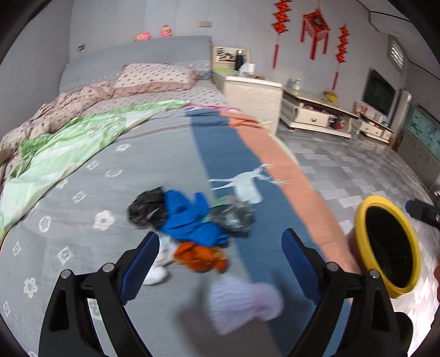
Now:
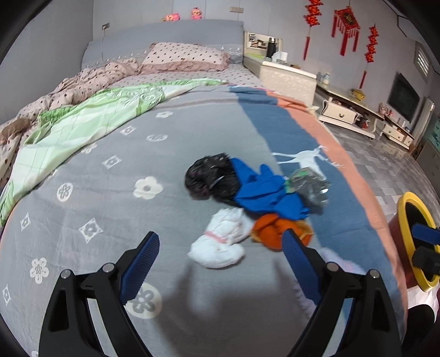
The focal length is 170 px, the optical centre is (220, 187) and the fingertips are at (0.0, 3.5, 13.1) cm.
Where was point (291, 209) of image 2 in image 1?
[206, 238]
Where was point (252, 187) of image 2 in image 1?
[175, 218]
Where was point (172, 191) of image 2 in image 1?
[121, 222]
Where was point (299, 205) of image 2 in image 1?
[216, 232]
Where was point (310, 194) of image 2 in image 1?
[228, 221]
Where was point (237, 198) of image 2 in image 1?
[164, 228]
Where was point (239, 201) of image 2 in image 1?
[166, 231]
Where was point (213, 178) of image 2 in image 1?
[149, 211]
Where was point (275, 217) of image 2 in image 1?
[192, 244]
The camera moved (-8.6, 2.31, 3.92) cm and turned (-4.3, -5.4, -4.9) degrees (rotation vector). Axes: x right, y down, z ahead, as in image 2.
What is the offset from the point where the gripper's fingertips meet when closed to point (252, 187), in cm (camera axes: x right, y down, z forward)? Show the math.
Match in image 1: (175, 218)
Lens distortion: small
With the camera's turn undone = (175, 218) rotated by (4.3, 5.4, 4.9) degrees = (190, 201)
Shift in x = 190 - 252 = -62 px
Pixels from centre = 190 - 220 = -30 px
Depth = (focal length * move right - pixels from centre * move ahead) / shift = (170 * (-8.6) - (-30) * 3.92) / (-62) = (-1462 - (-117.6)) / (-62) = -1344.4 / (-62) = 21.7 cm
Right of the camera = (x - centre x) * depth / focal length = (252 - 220) * 21.7 / 170 = 4.1 cm
Down from the camera = (y - centre y) * depth / focal length = (187 - 187) * 21.7 / 170 = 0.0 cm
From the fingertips = (right, down, depth) - fingertips = (4.1, 0.0, 21.7) - (0.0, 3.5, 13.1) = (4.1, -3.5, 8.6) cm
Between the fingers? no
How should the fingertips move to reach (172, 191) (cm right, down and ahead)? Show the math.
Match in image 1: (121, 222)
Lens distortion: too large to triangulate
Estimated depth: about 24.4 cm
Right of the camera: about -7.1 cm
Down from the camera: about 0.7 cm
From the fingertips = (right, down, depth) - fingertips = (-7.1, 0.7, 24.4) - (0.0, 3.5, 13.1) = (-7.1, -2.8, 11.3) cm
Between the fingers? no
